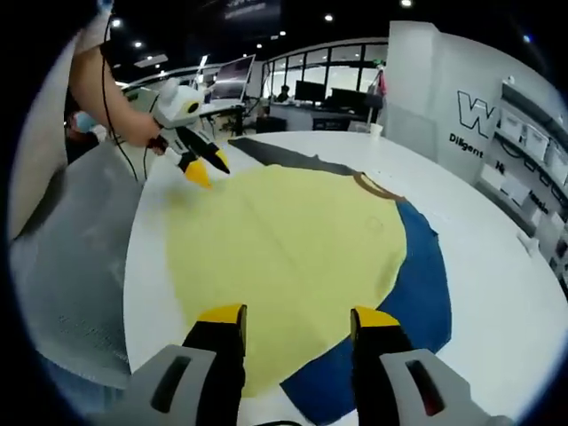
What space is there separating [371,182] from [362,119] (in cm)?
242.9

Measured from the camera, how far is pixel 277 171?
406 mm

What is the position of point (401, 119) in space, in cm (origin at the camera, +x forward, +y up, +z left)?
(95.2, 67.8, -70.2)

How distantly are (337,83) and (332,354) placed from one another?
4690 millimetres

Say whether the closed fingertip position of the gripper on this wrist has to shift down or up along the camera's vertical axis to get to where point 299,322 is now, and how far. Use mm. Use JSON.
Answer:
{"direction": "down", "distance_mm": 39}

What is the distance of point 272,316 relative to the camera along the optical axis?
163 millimetres

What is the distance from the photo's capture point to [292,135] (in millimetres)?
713

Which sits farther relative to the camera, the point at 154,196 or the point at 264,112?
the point at 264,112

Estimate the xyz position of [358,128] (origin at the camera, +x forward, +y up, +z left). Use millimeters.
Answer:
(2096, 1210, -826)

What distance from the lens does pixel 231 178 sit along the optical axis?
37.4cm

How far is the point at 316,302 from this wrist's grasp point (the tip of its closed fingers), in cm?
5.7

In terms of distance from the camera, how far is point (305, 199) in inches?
12.86

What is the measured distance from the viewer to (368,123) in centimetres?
226.1

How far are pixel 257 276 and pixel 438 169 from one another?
906 millimetres

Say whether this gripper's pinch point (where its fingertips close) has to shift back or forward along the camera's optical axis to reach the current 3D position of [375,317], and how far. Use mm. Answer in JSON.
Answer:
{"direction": "back", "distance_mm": 41}

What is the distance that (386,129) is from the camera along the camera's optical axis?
0.980 metres

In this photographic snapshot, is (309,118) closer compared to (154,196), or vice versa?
(154,196)

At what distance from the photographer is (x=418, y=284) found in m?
0.190

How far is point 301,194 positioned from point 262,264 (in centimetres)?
16.6

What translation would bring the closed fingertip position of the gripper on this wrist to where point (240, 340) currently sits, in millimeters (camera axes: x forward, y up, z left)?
(-53, -1, 37)

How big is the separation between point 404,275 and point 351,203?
165 millimetres

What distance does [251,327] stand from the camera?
0.151m

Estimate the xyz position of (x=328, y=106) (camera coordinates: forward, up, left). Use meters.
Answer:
(2.499, 1.821, -0.535)

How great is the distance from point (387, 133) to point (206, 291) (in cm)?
123.2

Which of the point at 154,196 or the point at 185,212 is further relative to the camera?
the point at 154,196

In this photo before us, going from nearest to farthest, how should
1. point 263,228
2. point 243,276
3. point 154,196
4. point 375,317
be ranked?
point 375,317
point 243,276
point 263,228
point 154,196

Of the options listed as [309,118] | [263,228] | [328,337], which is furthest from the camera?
[309,118]
